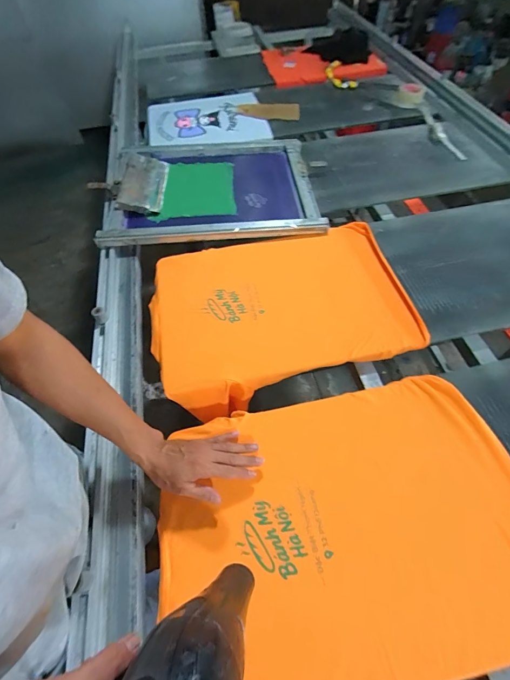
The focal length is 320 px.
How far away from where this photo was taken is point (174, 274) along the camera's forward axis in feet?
2.658

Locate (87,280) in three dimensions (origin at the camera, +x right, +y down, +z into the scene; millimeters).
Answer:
(-956, -341, 1866)

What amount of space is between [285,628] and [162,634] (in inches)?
10.32

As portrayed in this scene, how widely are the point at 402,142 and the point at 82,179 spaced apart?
208.9 cm

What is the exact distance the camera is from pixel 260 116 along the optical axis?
4.103ft

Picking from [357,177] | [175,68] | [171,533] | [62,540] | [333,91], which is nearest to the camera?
[62,540]

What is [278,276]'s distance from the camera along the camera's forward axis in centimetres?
80.8

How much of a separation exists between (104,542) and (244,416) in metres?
0.293

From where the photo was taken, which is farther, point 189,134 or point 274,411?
point 189,134

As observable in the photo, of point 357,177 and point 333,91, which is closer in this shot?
point 357,177

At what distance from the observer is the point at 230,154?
1076 mm

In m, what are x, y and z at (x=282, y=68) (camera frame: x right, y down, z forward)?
(0.131, -1.268, 1.514)

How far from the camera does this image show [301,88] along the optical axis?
1368 mm

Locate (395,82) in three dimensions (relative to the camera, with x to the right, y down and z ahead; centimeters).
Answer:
(56.5, -103.1, 129.5)

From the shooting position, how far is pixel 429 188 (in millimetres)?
953

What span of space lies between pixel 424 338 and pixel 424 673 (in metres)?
0.513

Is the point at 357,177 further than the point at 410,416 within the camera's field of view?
Yes

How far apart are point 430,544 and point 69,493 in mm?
514

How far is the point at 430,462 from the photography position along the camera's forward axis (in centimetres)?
54.5

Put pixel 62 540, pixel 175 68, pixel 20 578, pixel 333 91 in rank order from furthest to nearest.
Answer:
pixel 175 68 → pixel 333 91 → pixel 62 540 → pixel 20 578

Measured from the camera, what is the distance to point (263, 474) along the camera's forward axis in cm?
55.8

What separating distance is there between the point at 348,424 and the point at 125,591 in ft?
1.430

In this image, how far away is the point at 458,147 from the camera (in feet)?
3.393
